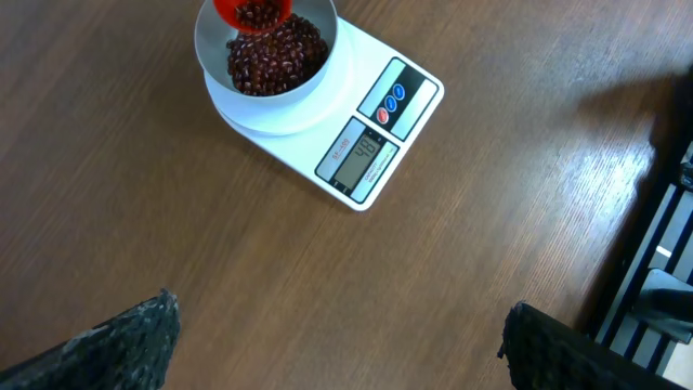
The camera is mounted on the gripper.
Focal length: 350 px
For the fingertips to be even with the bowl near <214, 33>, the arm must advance 27.2 cm.
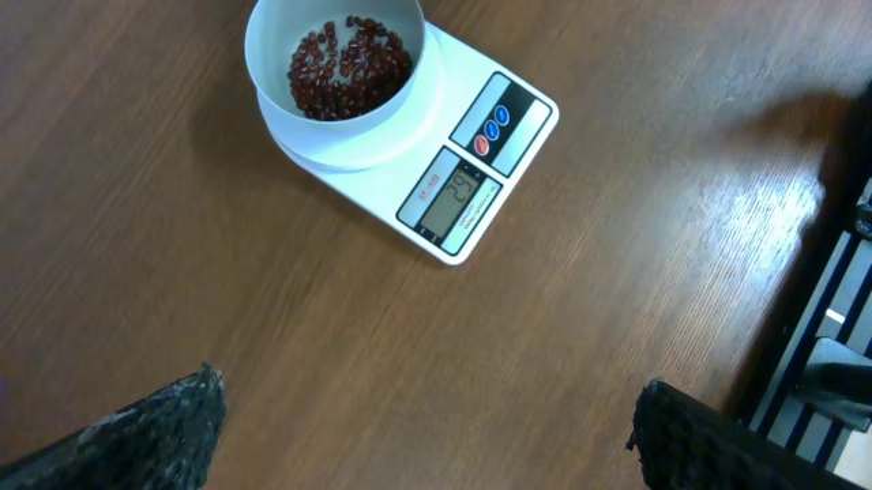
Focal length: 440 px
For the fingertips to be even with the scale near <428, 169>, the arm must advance 25.6 cm.
